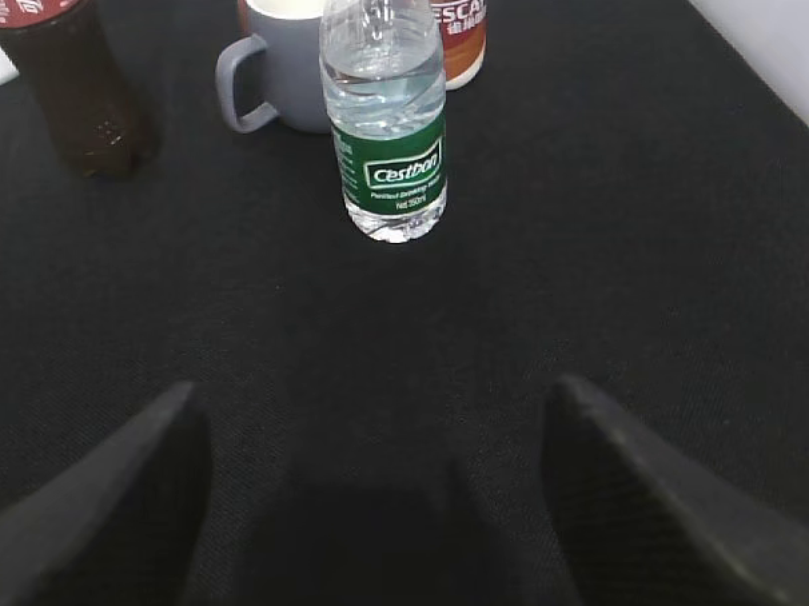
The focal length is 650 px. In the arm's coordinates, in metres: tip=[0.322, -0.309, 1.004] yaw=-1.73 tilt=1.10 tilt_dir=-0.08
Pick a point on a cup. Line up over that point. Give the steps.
Cup: at (282, 24)
Where the gripper would land: (429, 589)
Offset right in the image ≈ -0.045 m
Offset up in the image ≈ 0.223 m
Image right, in the arm's axes = (cos(yaw), sin(yaw)) = (cos(-1.73), sin(-1.73)) = (-0.159, -0.987)
Image up, in the arm's axes = (-sin(yaw), cos(yaw)) = (0.987, -0.159)
Move = offset right * image right + offset up * image up = -0.045 * (-0.159, -0.987) + 0.223 * (0.987, -0.159) = (0.227, 0.009) m
New position = tip + move = (0.322, -0.309) + (0.227, 0.009) = (0.549, -0.300) m
Distance to move = sqrt(0.227^2 + 0.009^2) = 0.227 m
Lined up before the move (within 0.02 m)? 0.227 >= 0.02, so no
